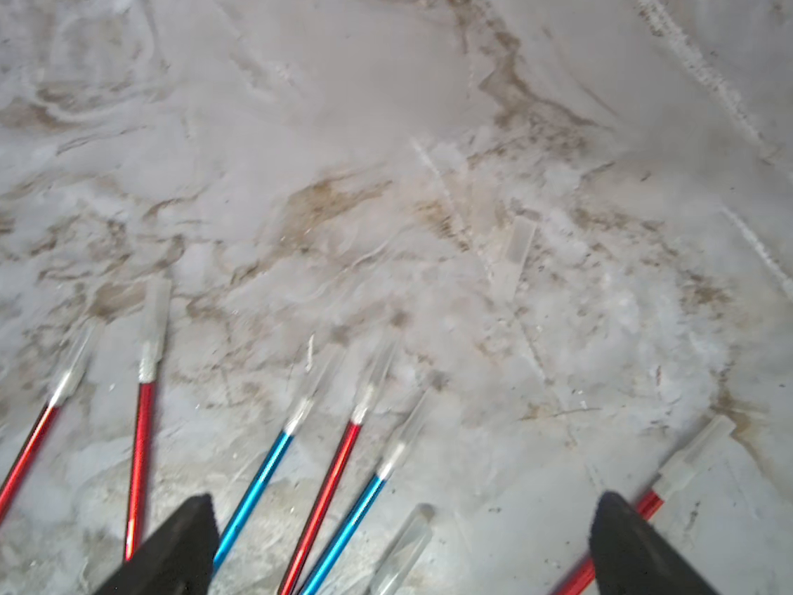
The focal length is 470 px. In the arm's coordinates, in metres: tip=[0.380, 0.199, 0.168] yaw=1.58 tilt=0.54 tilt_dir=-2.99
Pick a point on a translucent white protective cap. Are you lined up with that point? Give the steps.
Translucent white protective cap: at (417, 531)
Going straight down, the gripper lands at: (433, 380)
Error right in the image ≈ -0.008 m
Error up in the image ≈ -0.070 m
Image right, in the arm's axes = (cos(yaw), sin(yaw)) = (cos(1.58), sin(1.58)) = (-0.009, 1.000)
Image up, in the arm's axes = (-sin(yaw), cos(yaw)) = (-1.000, -0.009)
Move = error right * image right + error up * image up = -0.008 * (-0.009, 1.000) + (-0.070) * (-1.000, -0.009) = (0.070, -0.007) m
Goal = tip + move = (0.380, 0.199) + (0.070, -0.007) = (0.450, 0.192) m
Length of the move = sqrt(0.070^2 + (-0.007)^2) = 0.070 m
Lined up (within 0.02 m)? 0.070 >= 0.02, so no
